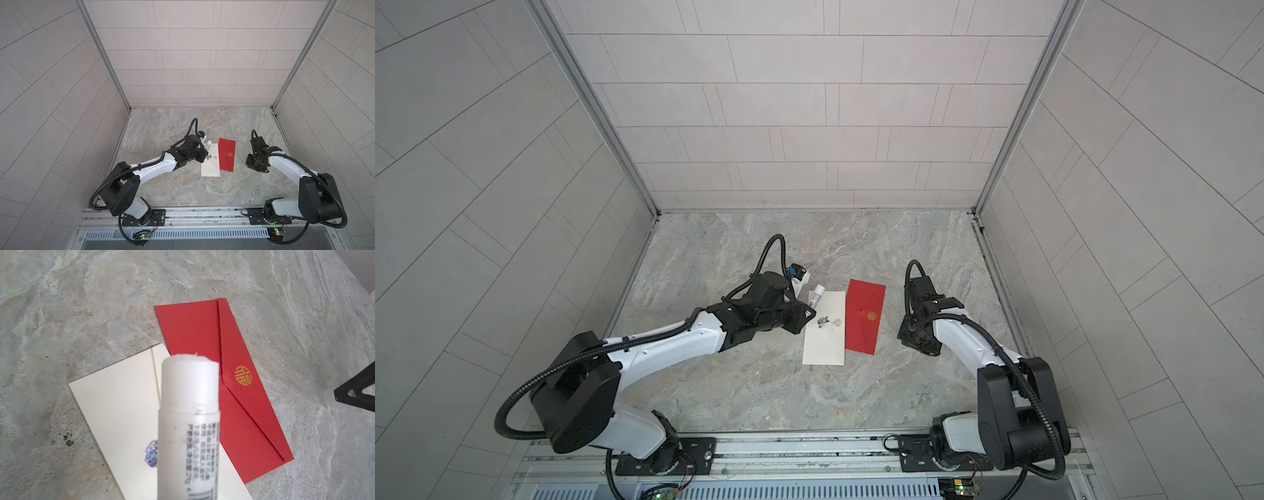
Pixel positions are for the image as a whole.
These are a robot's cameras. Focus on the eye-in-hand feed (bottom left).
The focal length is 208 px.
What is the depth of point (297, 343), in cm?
32.1
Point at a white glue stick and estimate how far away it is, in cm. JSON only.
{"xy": [188, 454], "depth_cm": 7.5}
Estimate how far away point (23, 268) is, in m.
0.229
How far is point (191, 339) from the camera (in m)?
0.263
